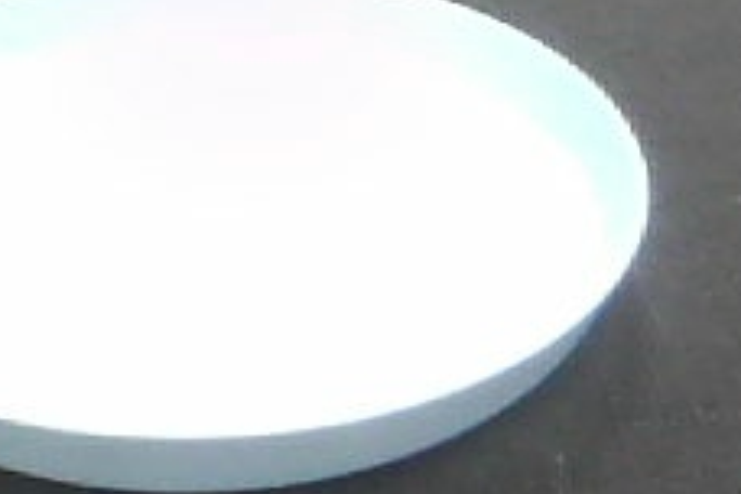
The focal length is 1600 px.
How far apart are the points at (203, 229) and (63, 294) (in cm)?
3.6
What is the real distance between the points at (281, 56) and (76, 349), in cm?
13.0
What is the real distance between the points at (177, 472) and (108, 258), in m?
0.077
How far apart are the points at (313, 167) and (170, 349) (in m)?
0.072
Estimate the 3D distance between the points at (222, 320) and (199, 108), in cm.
8.6
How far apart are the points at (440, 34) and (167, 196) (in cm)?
8.7
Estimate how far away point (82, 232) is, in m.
0.336
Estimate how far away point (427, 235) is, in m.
0.336
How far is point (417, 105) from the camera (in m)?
0.387
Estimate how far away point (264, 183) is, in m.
0.352
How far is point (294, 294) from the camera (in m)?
0.316
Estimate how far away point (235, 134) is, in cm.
37.2
